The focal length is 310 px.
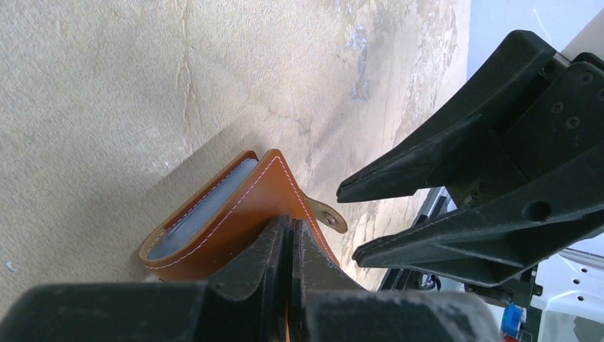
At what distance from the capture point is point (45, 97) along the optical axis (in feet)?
0.303

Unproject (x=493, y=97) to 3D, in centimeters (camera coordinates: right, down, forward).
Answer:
(9.0, -3.6, 14.5)

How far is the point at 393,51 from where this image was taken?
0.920ft

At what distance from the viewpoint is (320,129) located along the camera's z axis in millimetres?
211

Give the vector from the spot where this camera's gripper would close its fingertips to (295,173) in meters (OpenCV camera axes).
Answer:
(0.001, -0.024, 0.051)

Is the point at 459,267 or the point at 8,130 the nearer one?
the point at 8,130

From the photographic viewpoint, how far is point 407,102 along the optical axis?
13.14 inches

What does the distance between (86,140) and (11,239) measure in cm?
3.7

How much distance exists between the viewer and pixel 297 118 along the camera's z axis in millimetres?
190

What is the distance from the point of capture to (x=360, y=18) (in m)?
0.225

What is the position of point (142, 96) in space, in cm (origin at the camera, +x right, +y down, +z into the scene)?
(-6.2, -2.9, 11.4)

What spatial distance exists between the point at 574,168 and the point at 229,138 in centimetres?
14.6

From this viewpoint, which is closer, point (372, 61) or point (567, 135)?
point (567, 135)

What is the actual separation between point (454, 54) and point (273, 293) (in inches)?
18.71

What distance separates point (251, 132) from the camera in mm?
162

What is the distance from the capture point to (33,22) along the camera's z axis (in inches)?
3.43

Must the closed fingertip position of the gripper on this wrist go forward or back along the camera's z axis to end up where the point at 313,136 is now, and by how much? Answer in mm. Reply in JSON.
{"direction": "forward", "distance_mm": 58}

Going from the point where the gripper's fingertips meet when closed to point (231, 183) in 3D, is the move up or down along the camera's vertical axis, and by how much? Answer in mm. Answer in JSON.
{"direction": "up", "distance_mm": 19}

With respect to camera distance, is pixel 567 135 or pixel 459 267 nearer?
pixel 567 135

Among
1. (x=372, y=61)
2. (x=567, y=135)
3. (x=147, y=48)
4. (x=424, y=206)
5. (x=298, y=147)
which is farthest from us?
(x=424, y=206)

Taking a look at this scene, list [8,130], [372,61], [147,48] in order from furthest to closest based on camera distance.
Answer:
[372,61] → [147,48] → [8,130]

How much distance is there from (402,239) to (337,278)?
0.077m

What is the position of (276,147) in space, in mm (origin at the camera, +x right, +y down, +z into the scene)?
(-18, -16, 179)

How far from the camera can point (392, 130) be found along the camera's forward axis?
1.033ft

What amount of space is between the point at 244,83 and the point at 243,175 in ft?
0.152

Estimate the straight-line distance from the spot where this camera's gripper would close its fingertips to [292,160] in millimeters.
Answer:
56

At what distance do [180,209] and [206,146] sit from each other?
3.1cm
